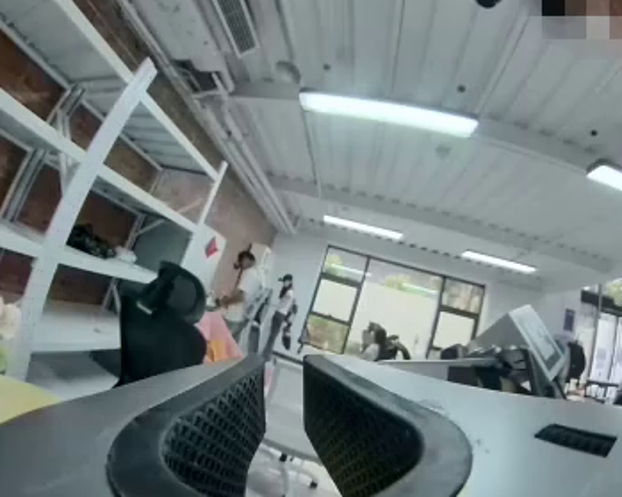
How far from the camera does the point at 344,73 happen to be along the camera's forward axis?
74.24 inches

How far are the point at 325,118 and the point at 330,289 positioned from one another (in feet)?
12.896

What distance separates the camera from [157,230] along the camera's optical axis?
190.6 cm

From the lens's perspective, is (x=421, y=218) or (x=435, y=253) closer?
(x=421, y=218)

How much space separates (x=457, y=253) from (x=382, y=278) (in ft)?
5.277

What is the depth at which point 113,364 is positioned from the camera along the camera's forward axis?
1.669 m

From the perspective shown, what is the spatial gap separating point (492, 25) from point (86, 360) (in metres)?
3.599

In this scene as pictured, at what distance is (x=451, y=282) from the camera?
5.577 meters

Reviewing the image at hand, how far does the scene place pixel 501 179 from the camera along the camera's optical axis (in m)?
2.583

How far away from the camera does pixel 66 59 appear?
827 millimetres

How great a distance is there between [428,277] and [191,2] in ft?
19.352

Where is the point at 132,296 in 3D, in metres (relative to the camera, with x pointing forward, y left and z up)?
(0.943, 0.710, -0.207)

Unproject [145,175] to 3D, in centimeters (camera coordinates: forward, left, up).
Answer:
(194.2, 138.0, 60.2)

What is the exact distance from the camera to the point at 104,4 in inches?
40.06

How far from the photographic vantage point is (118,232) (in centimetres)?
181.0

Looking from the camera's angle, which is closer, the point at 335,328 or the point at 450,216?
the point at 450,216

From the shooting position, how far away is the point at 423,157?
2.689 meters

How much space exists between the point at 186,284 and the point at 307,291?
4.843 m

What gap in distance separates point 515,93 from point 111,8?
2896 mm

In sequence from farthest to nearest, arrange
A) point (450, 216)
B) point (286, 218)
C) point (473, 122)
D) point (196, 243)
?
point (286, 218), point (450, 216), point (196, 243), point (473, 122)

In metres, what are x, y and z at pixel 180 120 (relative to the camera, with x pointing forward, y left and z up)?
(2.180, 1.211, 1.209)

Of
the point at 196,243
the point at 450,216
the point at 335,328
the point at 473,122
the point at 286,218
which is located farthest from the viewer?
the point at 335,328
